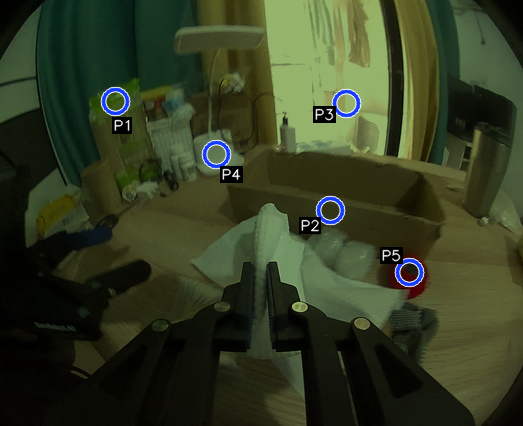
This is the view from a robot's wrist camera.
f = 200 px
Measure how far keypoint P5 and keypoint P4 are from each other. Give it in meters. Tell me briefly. roughly 0.435m
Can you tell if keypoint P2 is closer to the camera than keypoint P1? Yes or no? Yes.
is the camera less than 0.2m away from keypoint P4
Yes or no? No.
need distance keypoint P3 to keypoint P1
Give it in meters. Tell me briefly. 2.519m or so.
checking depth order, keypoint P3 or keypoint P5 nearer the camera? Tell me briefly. Keypoint P5 is closest.
